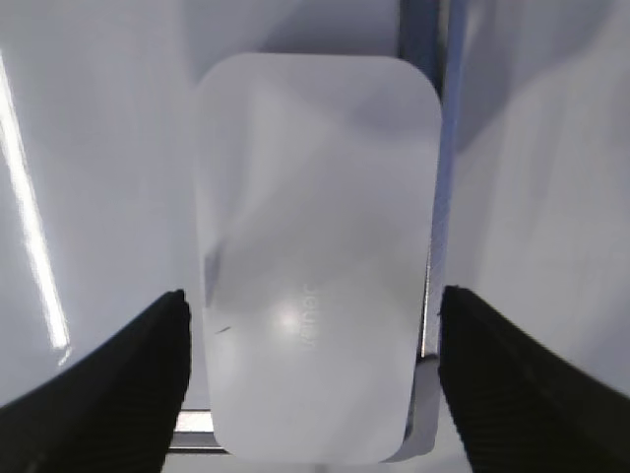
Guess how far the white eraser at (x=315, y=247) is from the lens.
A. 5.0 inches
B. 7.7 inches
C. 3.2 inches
A
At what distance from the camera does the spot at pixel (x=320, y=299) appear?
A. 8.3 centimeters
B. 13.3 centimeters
B
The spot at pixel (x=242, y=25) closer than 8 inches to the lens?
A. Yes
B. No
A
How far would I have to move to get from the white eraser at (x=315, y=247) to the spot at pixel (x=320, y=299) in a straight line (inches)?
0.6 inches
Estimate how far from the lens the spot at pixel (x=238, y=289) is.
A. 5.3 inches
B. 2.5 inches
A
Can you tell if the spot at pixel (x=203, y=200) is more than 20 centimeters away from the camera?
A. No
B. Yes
A
